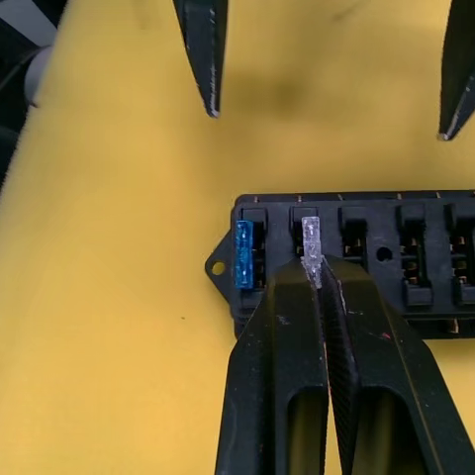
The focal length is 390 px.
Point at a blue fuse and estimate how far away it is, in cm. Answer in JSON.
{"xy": [242, 227], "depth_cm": 11.3}
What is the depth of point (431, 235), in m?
0.12
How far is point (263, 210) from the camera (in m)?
0.12
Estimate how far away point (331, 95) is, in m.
0.15
